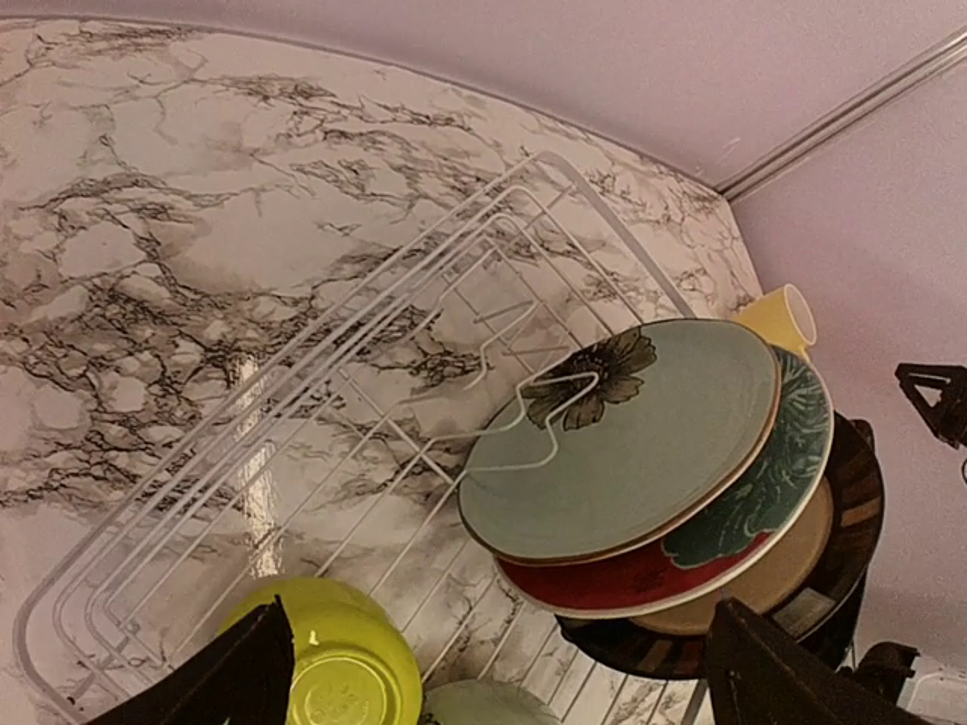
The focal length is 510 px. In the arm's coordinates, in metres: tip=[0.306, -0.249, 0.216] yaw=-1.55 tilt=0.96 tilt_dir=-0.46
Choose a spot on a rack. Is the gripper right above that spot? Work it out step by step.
Rack: pixel (324, 468)
Going straight down, the gripper lands at: (316, 594)
Offset right in the image ≈ 0.015 m
Offset up in the image ≈ 0.073 m
Image right, in the arm's axes = (cos(yaw), sin(yaw)) = (cos(-1.55), sin(-1.55)) = (0.021, -1.000)
Image up, in the arm's axes = (-sin(yaw), cos(yaw)) = (1.000, 0.021)
Move = offset right × image right + offset up × image up = 0.015 × (0.021, -1.000) + 0.073 × (1.000, 0.021) = (0.073, -0.013) m
Goal = tip + move = (0.306, -0.249) + (0.073, -0.013) = (0.379, -0.262) m
Length of the move = √(0.073² + (-0.013)²) = 0.074 m
Lined up (within 0.02 m)? 0.074 ≥ 0.02, so no
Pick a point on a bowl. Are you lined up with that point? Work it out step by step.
Bowl: pixel (357, 672)
Going straight down, the gripper lands at: (316, 594)
Offset right in the image ≈ 0.015 m
Offset up in the image ≈ -0.034 m
Image right, in the arm's axes = (cos(yaw), sin(yaw)) = (cos(-1.55), sin(-1.55)) = (0.021, -1.000)
Image up, in the arm's axes = (-sin(yaw), cos(yaw)) = (1.000, 0.021)
Move = offset right × image right + offset up × image up = 0.015 × (0.021, -1.000) + (-0.034) × (1.000, 0.021) = (-0.034, -0.016) m
Goal = tip + move = (0.306, -0.249) + (-0.034, -0.016) = (0.272, -0.265) m
Length of the move = √((-0.034)² + (-0.016)²) = 0.038 m
Lined up (within 0.02 m)? 0.038 ≥ 0.02, so no
